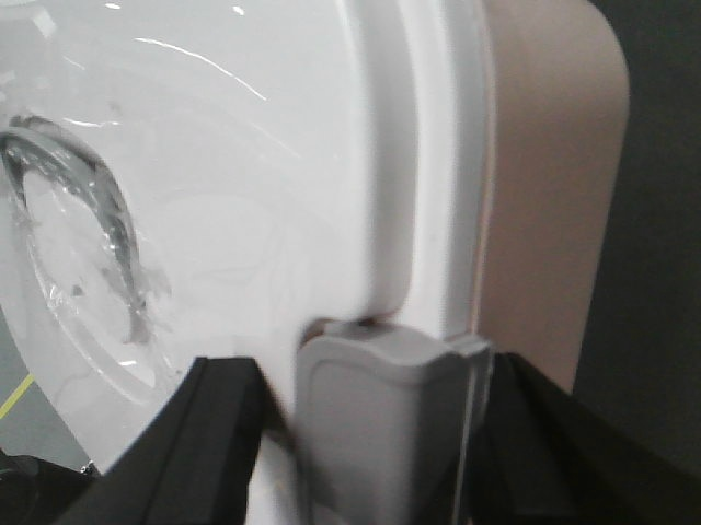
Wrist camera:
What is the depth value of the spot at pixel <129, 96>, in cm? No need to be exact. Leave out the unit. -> 12
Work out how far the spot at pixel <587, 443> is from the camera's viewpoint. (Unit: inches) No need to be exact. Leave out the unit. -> 3
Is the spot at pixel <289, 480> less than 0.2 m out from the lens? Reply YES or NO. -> YES
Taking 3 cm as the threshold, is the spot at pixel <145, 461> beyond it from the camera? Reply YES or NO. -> YES
